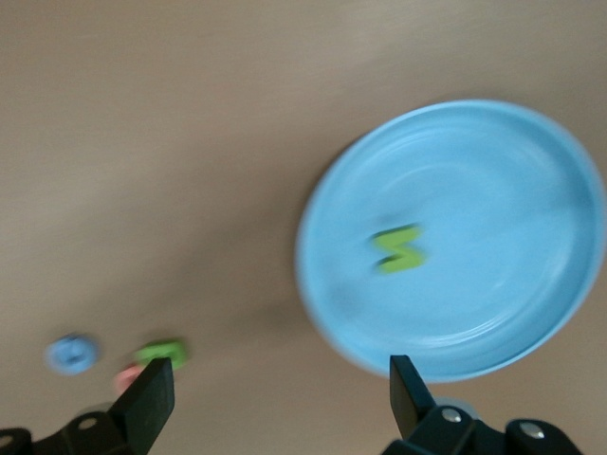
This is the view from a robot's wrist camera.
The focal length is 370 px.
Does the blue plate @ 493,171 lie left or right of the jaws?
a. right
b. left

a.

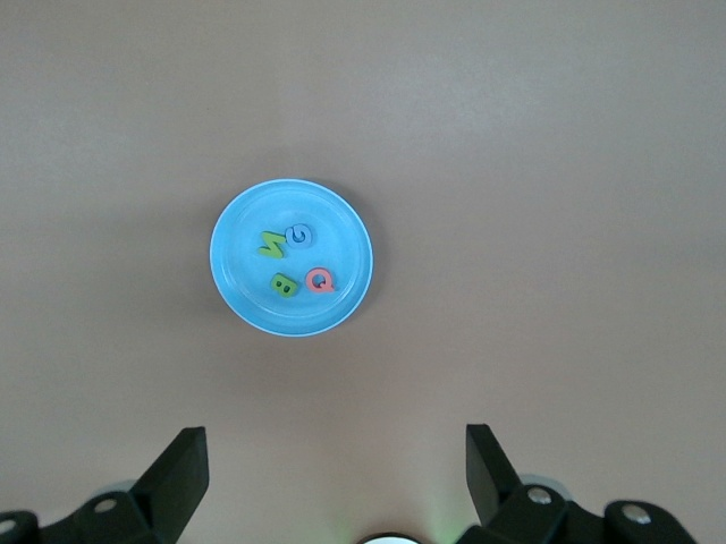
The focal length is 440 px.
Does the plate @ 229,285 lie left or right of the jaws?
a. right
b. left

b.

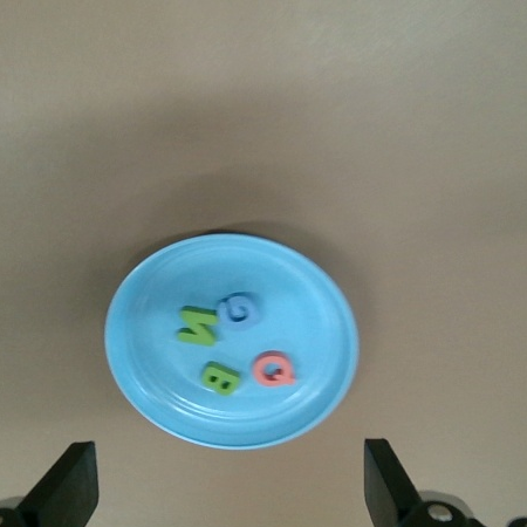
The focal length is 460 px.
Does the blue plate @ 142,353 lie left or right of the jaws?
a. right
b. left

b.

